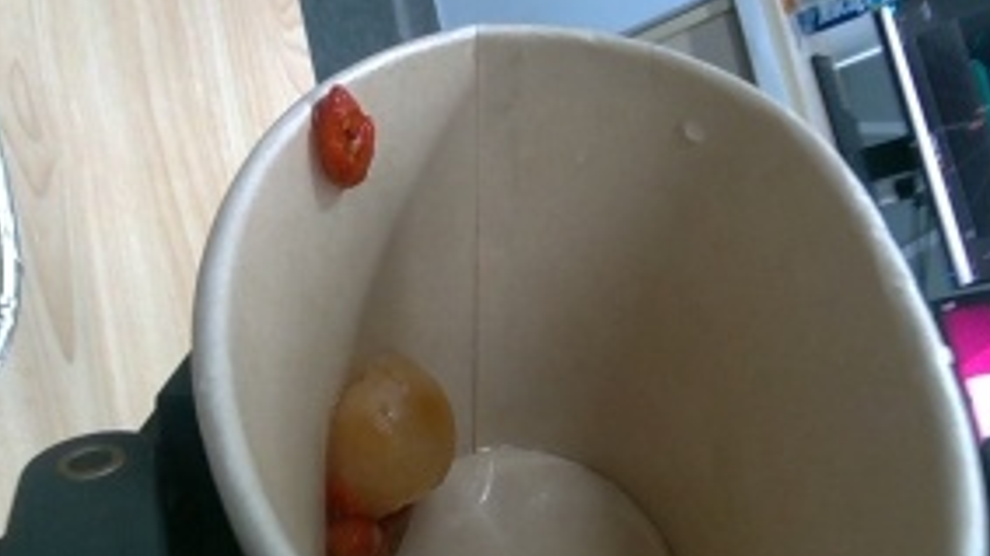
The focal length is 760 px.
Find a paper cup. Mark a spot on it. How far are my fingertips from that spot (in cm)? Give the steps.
Where the fingertips would meet: pixel (519, 313), depth ≈ 11.2 cm
Paper cup: pixel (596, 358), depth ≈ 13.6 cm
Ahead = object depth − fingertip depth = 13.6 − 11.2 = 2.4 cm
Right of the fingertips ≈ 1.6 cm
Down from the fingertips ≈ 0.9 cm
Distance = √(ahead² + right² + down²) = √(2.4² + 1.6² + 0.9²) = 3.0 cm
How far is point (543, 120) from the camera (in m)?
0.112
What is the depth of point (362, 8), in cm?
157.5
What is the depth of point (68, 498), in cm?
6.4
